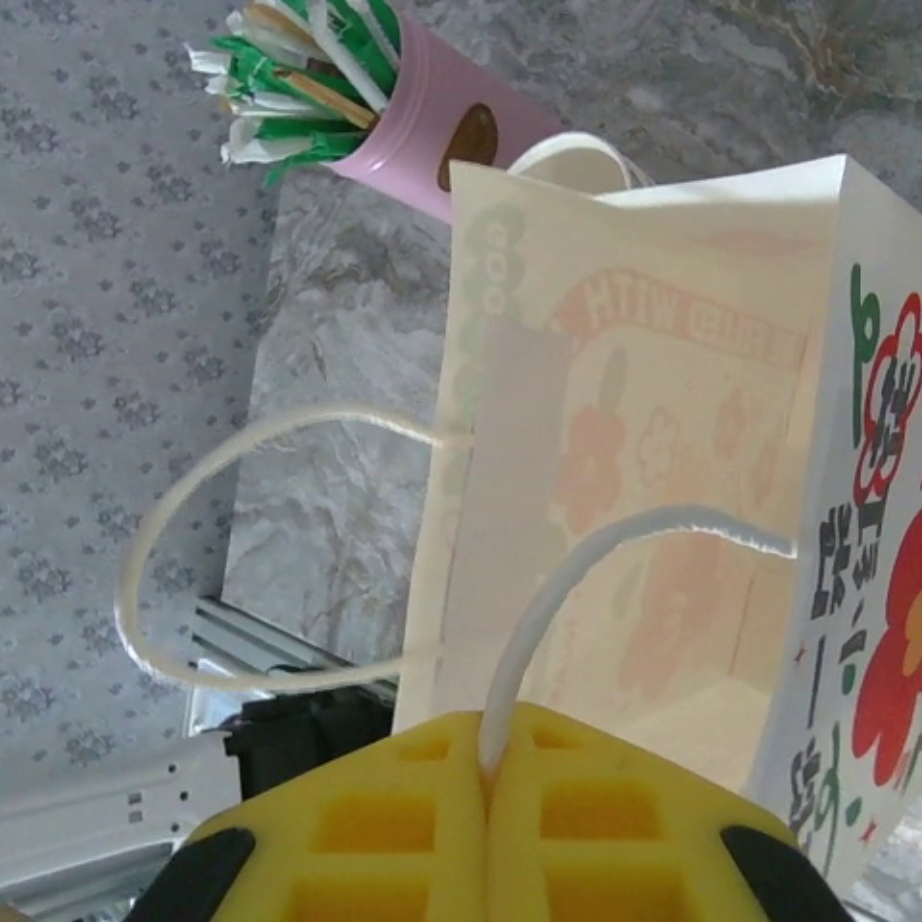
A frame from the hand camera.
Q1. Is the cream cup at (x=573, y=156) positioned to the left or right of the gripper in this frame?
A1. Right.

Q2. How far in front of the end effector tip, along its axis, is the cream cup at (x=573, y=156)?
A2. Roughly 308 millimeters.

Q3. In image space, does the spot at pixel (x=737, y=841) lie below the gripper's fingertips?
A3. Yes.

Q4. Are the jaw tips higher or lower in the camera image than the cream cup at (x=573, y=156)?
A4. Lower.

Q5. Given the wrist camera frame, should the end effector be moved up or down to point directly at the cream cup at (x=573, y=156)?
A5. Up.

